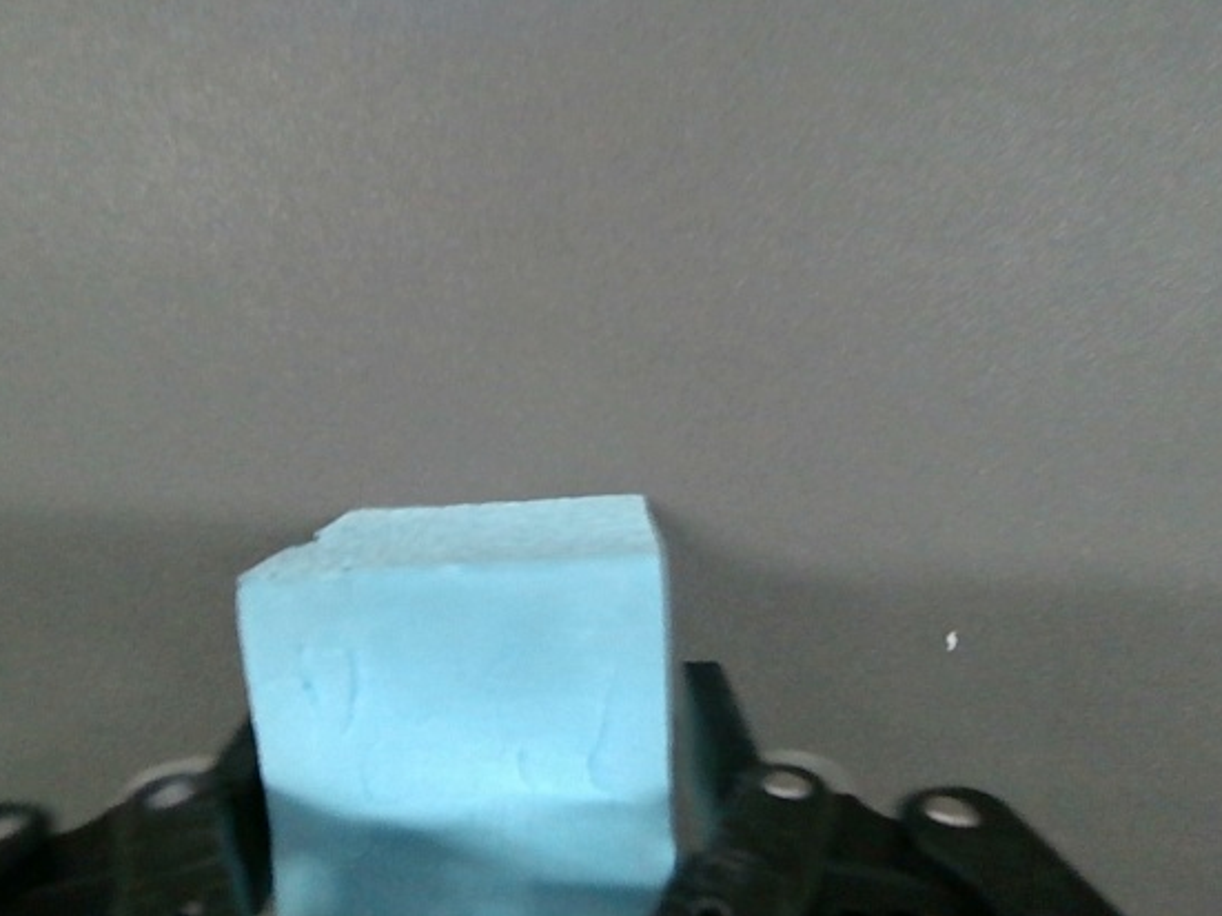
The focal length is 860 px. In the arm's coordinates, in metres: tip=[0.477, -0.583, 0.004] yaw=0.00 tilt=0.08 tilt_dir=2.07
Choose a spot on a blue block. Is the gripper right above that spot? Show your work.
Blue block: pixel (462, 704)
Going straight down, the gripper lands at: (505, 738)
Gap right in the picture ≈ -0.002 m
Gap up in the picture ≈ 0.022 m
Picture right, in the arm's axes = (cos(yaw), sin(yaw)) = (cos(0.00), sin(0.00)) = (1.000, 0.000)
Picture up, in the arm's axes = (-sin(yaw), cos(yaw)) = (0.000, 1.000)
Move = gap right · picture right + gap up · picture up = -0.002 · (1.000, 0.000) + 0.022 · (0.000, 1.000) = (-0.002, 0.022) m
Target = tip + move = (0.477, -0.583) + (-0.002, 0.022) = (0.475, -0.561) m
Length of the move = √((-0.002)² + 0.022²) = 0.022 m
Lined up (within 0.02 m)? 0.022 ≥ 0.02, so no
